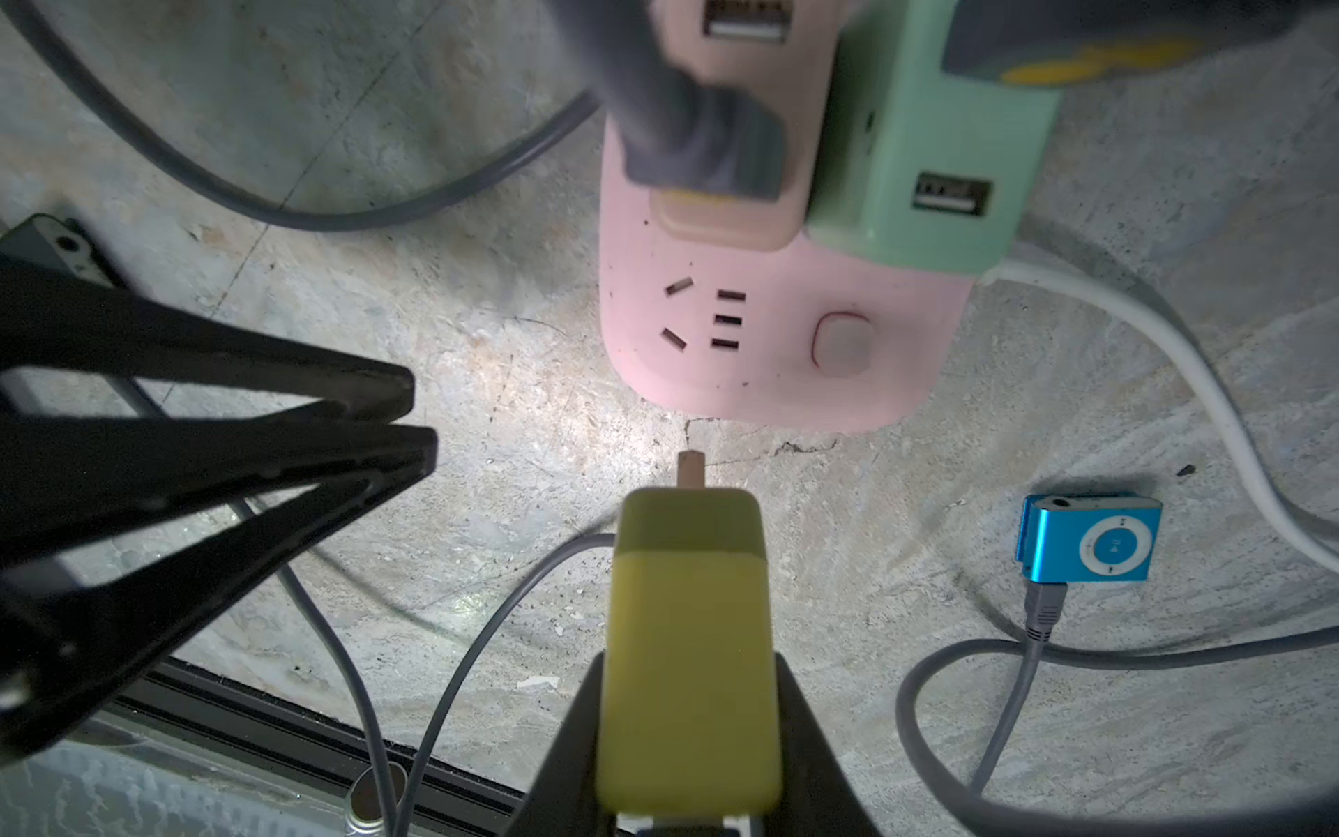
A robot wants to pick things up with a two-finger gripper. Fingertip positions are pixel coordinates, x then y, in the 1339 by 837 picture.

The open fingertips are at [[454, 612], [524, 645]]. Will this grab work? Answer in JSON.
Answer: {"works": false, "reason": "slips"}

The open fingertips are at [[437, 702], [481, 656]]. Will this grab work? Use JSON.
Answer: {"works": false, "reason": "slips"}

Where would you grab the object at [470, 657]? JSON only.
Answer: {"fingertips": [[439, 667], [478, 686]]}

